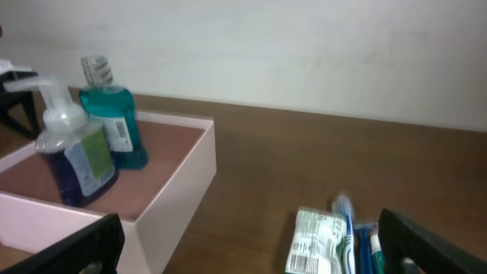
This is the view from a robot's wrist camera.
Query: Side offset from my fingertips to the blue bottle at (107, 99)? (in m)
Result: Probably 0.179 m left.
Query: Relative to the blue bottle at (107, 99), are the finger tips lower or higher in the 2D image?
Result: In the 2D image, the finger tips appear lower than the blue bottle at (107, 99).
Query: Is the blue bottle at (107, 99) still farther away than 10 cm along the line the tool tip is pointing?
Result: Yes
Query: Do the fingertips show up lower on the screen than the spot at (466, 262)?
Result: No.
